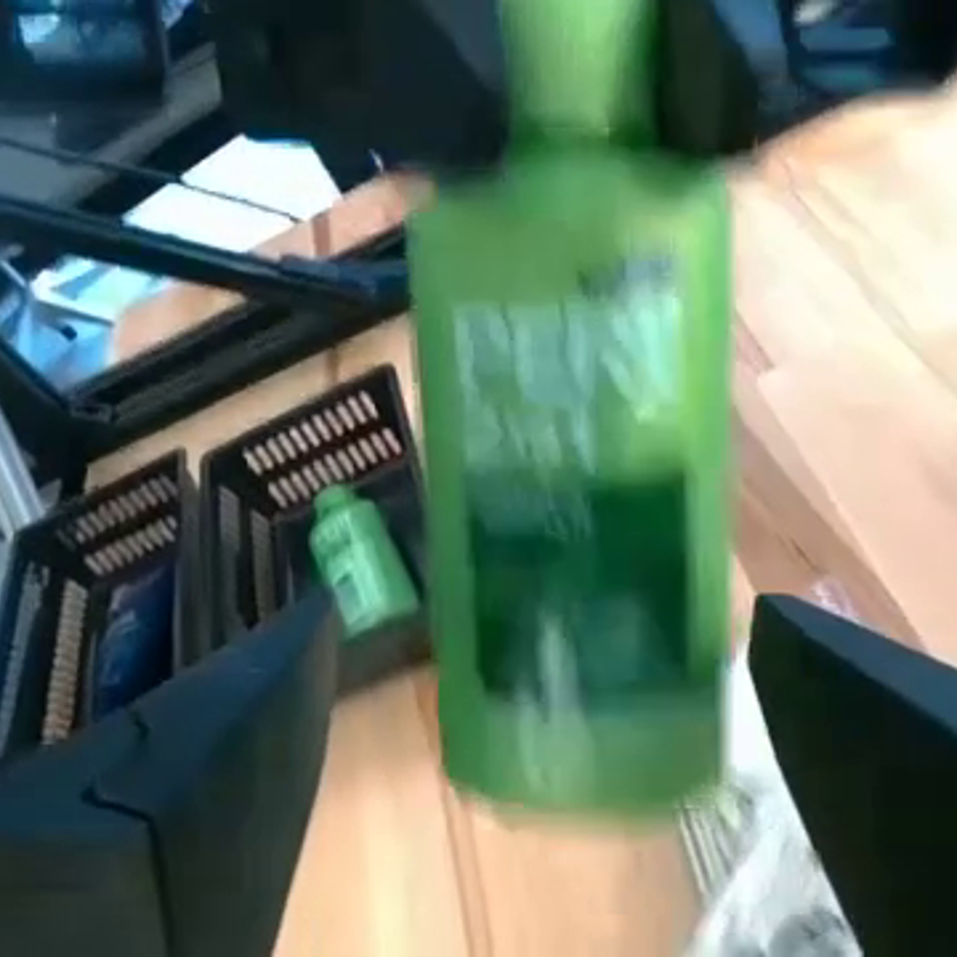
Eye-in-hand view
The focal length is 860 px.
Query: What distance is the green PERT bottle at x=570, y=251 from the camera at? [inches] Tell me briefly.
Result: Maybe 3 in.
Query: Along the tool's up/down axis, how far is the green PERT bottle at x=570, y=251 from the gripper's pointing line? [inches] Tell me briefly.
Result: Go 2 in up.
